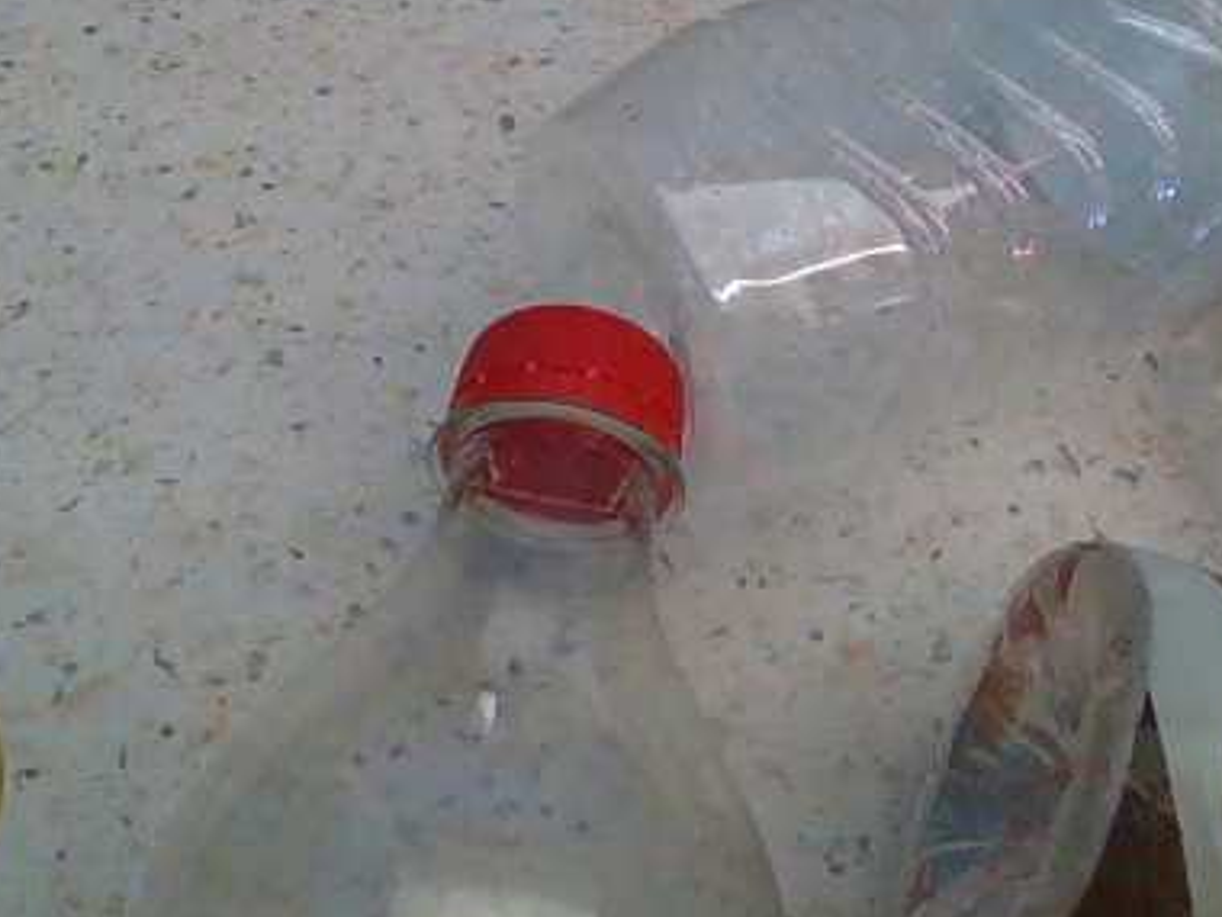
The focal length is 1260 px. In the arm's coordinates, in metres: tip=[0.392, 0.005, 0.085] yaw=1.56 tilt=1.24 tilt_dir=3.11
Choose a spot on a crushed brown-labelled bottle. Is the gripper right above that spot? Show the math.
Crushed brown-labelled bottle: pixel (1075, 796)
Spot straight below the gripper: (595, 823)
Error right in the image ≈ 0.042 m
Error up in the image ≈ 0.003 m
Image right, in the arm's axes = (cos(yaw), sin(yaw)) = (cos(1.56), sin(1.56)) = (0.011, 1.000)
Image up, in the arm's axes = (-sin(yaw), cos(yaw)) = (-1.000, 0.011)
Move = error right × image right + error up × image up = 0.042 × (0.011, 1.000) + 0.003 × (-1.000, 0.011) = (-0.003, 0.042) m
Goal = tip + move = (0.392, 0.005) + (-0.003, 0.042) = (0.389, 0.047) m
Distance to move = √((-0.003)² + 0.042²) = 0.042 m
Lined up (within 0.02 m)? 0.042 ≥ 0.02, so no
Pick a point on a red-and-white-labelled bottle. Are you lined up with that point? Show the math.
Red-and-white-labelled bottle: pixel (1011, 120)
Spot straight below the gripper: (595, 823)
Error right in the image ≈ 0.055 m
Error up in the image ≈ 0.095 m
Image right, in the arm's axes = (cos(yaw), sin(yaw)) = (cos(1.56), sin(1.56)) = (0.011, 1.000)
Image up, in the arm's axes = (-sin(yaw), cos(yaw)) = (-1.000, 0.011)
Move = error right × image right + error up × image up = 0.055 × (0.011, 1.000) + 0.095 × (-1.000, 0.011) = (-0.094, 0.056) m
Goal = tip + move = (0.392, 0.005) + (-0.094, 0.056) = (0.298, 0.061) m
Distance to move = √((-0.094)² + 0.056²) = 0.109 m
Lined up (within 0.02 m)? 0.109 ≥ 0.02, so no
